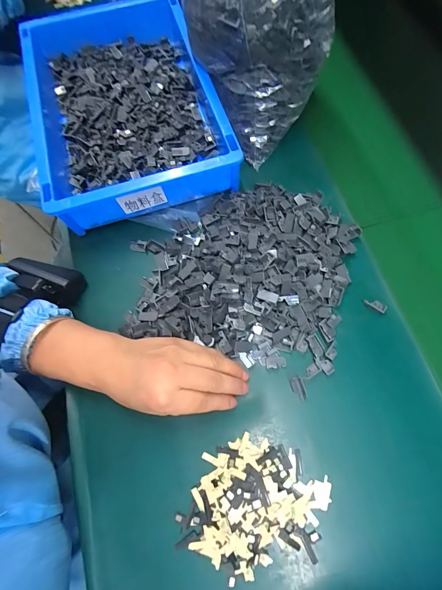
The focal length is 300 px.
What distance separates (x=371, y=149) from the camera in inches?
27.06

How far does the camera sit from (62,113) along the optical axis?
0.417m

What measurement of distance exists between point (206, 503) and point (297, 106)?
1.447 ft

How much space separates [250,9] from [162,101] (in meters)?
0.158

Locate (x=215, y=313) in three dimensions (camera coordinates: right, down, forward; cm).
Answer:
(-0.4, 1.9, 30.9)

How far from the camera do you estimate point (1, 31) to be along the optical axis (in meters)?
0.505

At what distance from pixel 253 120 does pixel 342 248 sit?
0.189 metres

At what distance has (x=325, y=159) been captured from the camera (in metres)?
0.678

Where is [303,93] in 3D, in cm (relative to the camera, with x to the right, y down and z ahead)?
(10.2, -24.5, 35.5)

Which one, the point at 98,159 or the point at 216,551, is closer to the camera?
the point at 216,551

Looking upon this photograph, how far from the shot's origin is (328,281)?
1.047ft

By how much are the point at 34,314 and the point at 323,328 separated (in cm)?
28.0

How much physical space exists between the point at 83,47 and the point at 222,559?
0.638 metres

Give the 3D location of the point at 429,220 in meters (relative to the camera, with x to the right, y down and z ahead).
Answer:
(0.581, -0.207, 0.793)

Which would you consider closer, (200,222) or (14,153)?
(200,222)

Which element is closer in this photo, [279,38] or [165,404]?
[165,404]

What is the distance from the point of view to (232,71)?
331 mm

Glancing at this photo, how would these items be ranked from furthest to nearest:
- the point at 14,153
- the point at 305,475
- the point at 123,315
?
the point at 14,153, the point at 123,315, the point at 305,475

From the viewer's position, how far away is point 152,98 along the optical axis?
394mm

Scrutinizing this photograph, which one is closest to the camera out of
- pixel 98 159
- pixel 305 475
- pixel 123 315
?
pixel 305 475

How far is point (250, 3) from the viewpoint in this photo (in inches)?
10.80

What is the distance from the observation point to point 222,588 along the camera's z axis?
0.249 metres

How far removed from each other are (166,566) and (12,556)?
0.121 meters
